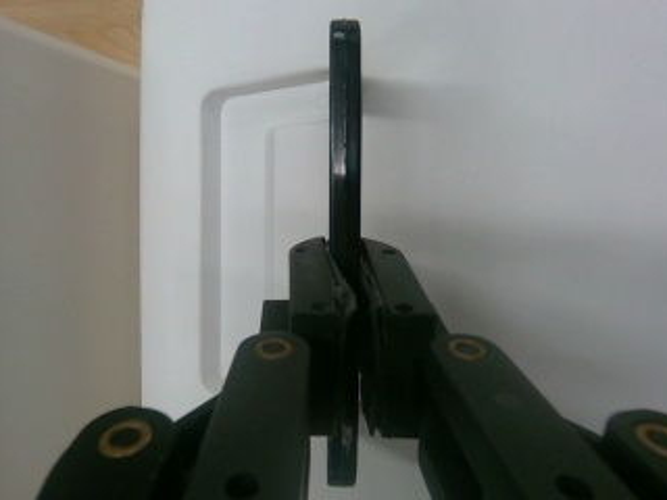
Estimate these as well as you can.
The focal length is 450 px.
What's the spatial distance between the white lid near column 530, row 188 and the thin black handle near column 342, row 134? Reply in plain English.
In the real scene, the white lid near column 530, row 188 and the thin black handle near column 342, row 134 are separated by 8.2 cm, point to point.
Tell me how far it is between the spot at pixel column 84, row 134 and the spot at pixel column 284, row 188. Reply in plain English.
The actual distance between the spot at pixel column 84, row 134 and the spot at pixel column 284, row 188 is close to 9.3 cm.
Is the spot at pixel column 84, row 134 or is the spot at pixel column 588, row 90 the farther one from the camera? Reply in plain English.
Measured from the camera, the farther of the spot at pixel column 84, row 134 and the spot at pixel column 588, row 90 is the spot at pixel column 84, row 134.
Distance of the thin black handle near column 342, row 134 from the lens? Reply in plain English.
The camera depth at the thin black handle near column 342, row 134 is 10.2 cm.
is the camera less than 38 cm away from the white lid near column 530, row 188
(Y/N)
Y.
